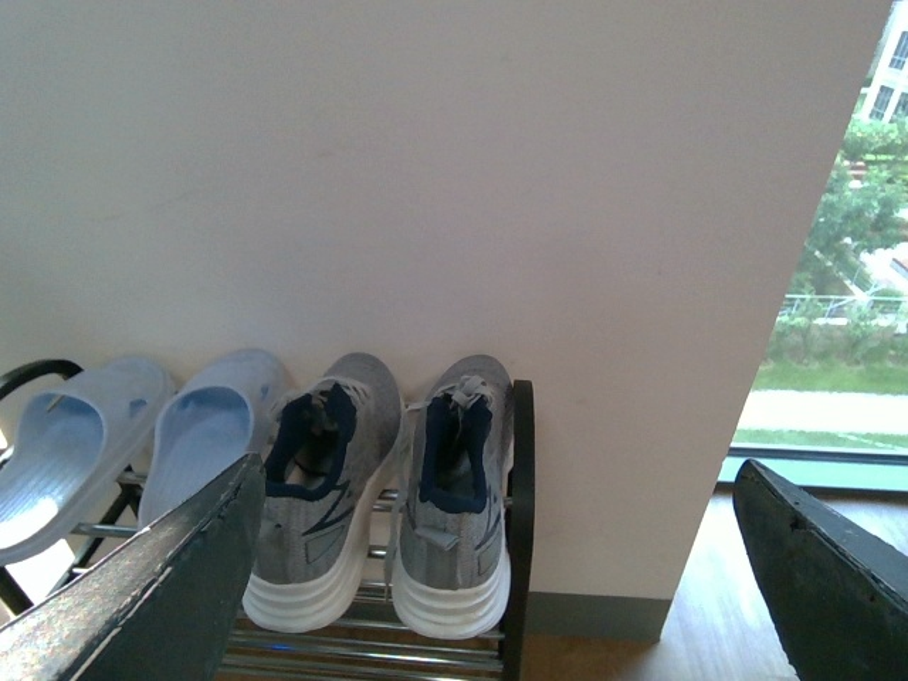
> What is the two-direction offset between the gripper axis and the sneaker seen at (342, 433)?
left by 0.094 m and down by 0.202 m
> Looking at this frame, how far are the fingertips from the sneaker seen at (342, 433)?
0.345 m
